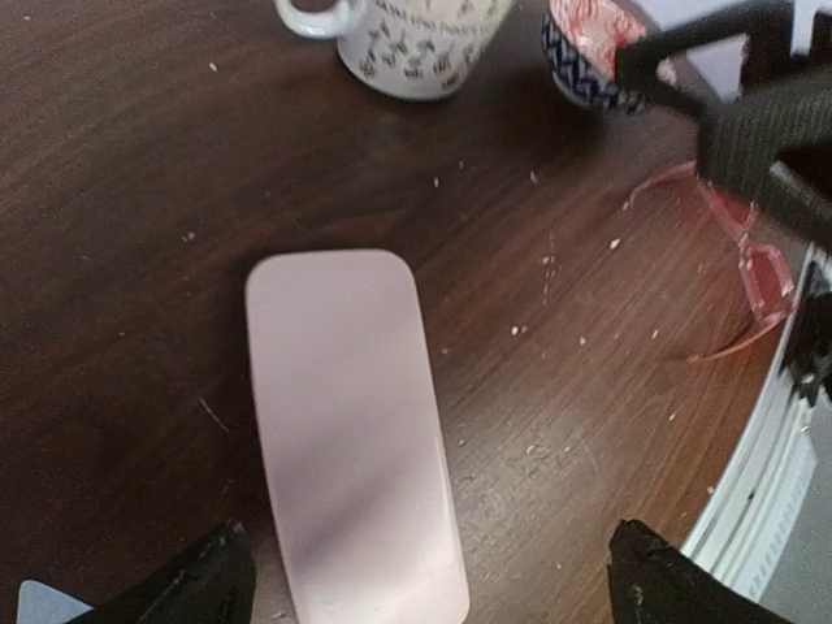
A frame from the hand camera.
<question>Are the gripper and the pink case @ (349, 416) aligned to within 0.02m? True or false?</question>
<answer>false</answer>
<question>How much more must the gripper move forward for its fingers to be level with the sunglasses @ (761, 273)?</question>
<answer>227mm or so.</answer>
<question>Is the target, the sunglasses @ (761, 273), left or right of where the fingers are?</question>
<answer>Hmm, right.</answer>
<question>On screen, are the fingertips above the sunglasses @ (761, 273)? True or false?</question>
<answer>False.</answer>
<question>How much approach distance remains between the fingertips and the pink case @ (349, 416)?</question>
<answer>Roughly 65mm.</answer>
